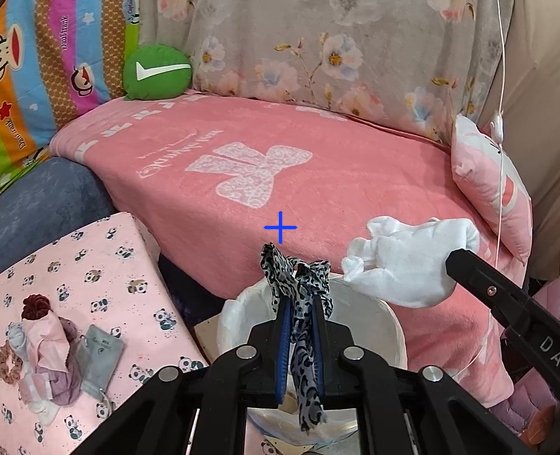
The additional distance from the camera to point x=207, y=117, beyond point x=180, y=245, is 0.242 metres.
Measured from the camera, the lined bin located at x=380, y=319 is 0.347 metres away.
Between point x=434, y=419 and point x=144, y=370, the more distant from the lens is point x=144, y=370.
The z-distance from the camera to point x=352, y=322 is 0.404 metres.
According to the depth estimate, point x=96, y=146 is 0.605 metres from the camera.
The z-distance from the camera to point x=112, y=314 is 0.301 metres.
